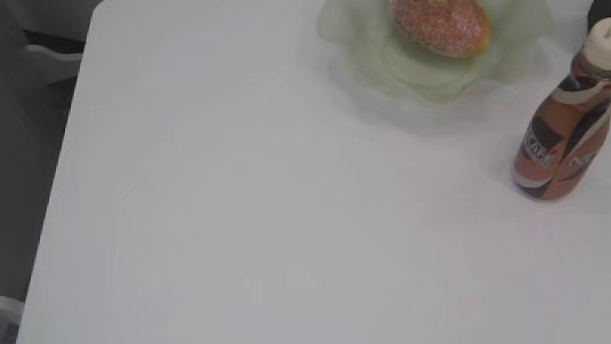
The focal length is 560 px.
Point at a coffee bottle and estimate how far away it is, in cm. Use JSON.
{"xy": [567, 133], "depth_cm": 42.0}
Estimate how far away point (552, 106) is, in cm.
42.2
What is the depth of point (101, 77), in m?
0.586
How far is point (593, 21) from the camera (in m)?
0.563
